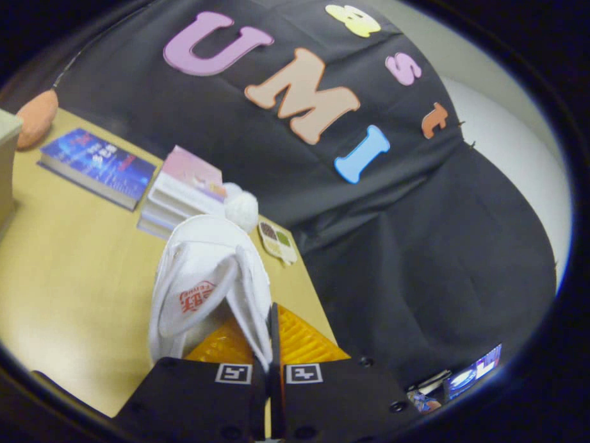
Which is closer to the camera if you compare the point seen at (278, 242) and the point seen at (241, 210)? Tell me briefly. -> Closer: the point seen at (241, 210)
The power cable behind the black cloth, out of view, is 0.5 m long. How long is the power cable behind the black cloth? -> It is 0.5 m long.
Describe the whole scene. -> A gripper with orange fingers is at a white fabric item with red markings, above a light wood-coloured table. Several books and a few small objects lie on the table. Behind it hangs a black cloth with colourful letters on it.
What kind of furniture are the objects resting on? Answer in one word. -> Table
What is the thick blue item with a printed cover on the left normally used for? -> It looks like a book, which is used for reading.
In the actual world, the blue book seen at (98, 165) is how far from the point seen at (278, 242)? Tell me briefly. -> roughly 59.4 centimetres
